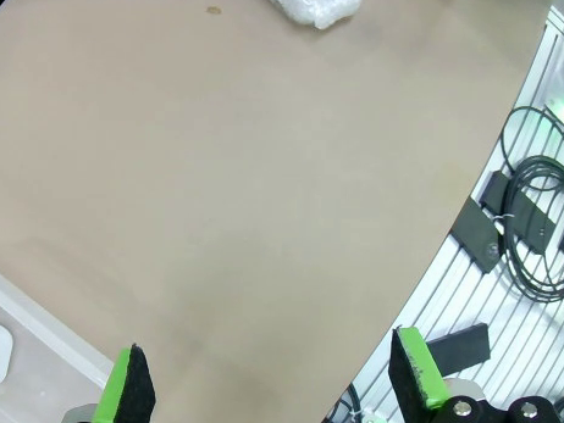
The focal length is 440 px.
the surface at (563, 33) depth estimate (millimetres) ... 690
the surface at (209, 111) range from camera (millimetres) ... 454
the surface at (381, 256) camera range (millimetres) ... 468
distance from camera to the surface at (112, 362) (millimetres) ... 420
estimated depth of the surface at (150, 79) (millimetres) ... 448
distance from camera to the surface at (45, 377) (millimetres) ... 410
